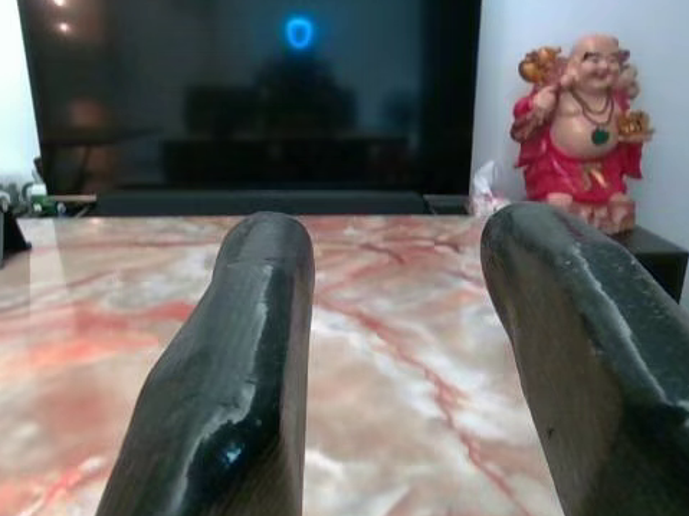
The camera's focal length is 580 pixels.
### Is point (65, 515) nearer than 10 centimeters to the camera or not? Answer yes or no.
no

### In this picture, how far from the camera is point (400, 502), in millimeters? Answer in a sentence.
The camera sees point (400, 502) at a depth of 297 millimeters.

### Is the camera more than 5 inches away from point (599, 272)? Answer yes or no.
no

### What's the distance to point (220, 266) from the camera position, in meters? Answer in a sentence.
Point (220, 266) is at a depth of 0.083 meters.

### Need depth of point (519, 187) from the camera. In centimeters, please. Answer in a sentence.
The distance between the lens and point (519, 187) is 160.0 centimeters.

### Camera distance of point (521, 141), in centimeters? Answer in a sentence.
Point (521, 141) is at a depth of 133.9 centimeters.

